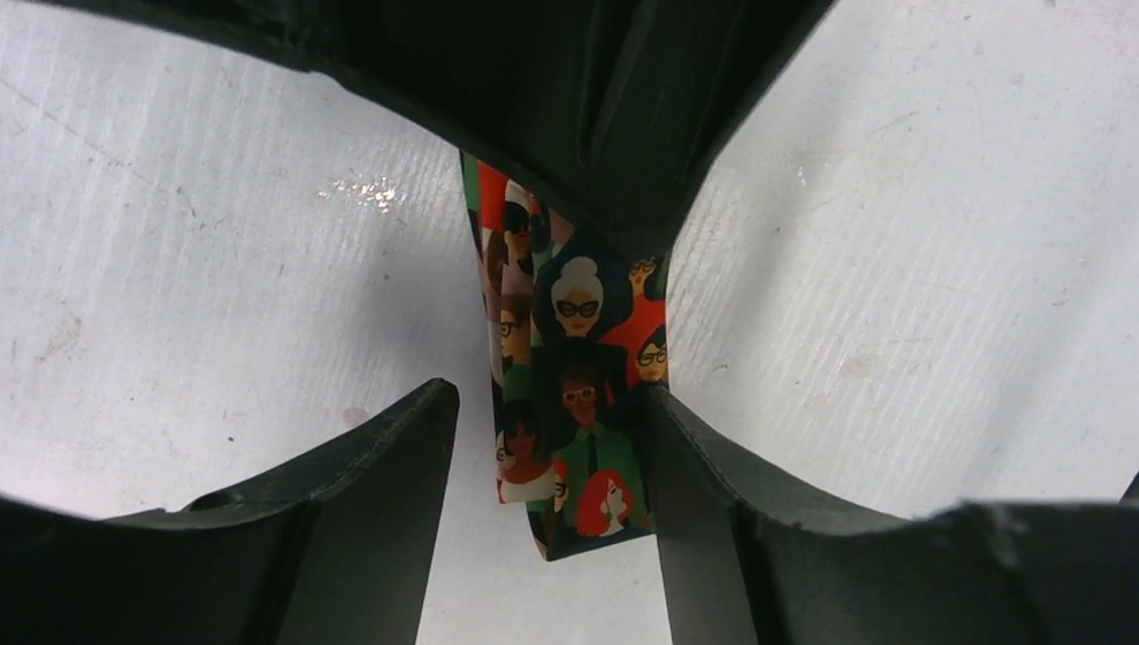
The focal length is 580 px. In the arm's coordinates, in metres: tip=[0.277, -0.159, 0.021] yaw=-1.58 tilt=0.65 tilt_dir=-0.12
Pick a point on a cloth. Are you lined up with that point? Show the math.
Cloth: at (571, 298)
Spot straight below the gripper: (546, 395)
Error right in the picture ~ 0.006 m
Error up in the picture ~ 0.027 m
Picture right, in the arm's axes = (cos(yaw), sin(yaw)) = (cos(-1.58), sin(-1.58)) = (-0.009, -1.000)
Picture up, in the arm's axes = (-sin(yaw), cos(yaw)) = (1.000, -0.009)
Move = error right * picture right + error up * picture up = 0.006 * (-0.009, -1.000) + 0.027 * (1.000, -0.009) = (0.027, -0.006) m
Goal = tip + move = (0.277, -0.159) + (0.027, -0.006) = (0.304, -0.165) m
Length of the move = sqrt(0.027**2 + (-0.006)**2) = 0.028 m
Lined up (within 0.02 m)? 0.028 >= 0.02, so no
